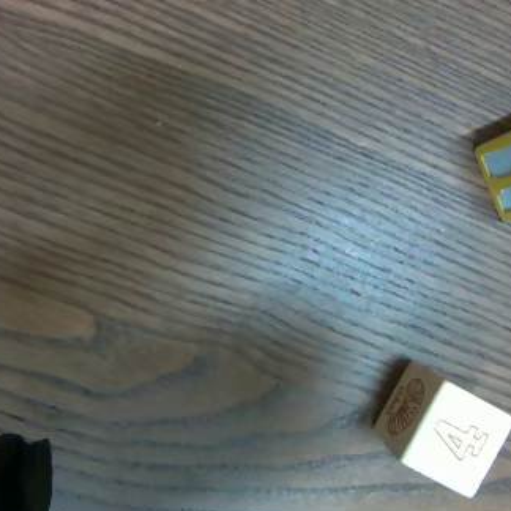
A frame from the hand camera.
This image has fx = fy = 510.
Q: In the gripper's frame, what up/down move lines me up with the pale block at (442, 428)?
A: Down: 4.0 centimetres.
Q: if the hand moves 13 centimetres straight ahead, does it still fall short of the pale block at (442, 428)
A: No.
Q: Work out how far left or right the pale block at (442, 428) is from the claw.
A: Right: 5.1 centimetres.
